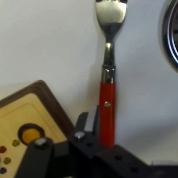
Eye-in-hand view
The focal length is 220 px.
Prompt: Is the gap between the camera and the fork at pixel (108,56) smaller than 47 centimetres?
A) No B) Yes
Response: B

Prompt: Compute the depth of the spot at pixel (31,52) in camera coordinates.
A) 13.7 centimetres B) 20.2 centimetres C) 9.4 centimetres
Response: B

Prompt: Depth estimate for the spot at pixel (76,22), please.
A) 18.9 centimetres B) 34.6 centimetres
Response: A

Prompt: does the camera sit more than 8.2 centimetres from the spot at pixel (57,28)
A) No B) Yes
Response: B

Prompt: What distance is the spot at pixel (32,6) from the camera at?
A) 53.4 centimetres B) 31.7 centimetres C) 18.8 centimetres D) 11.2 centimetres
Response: C

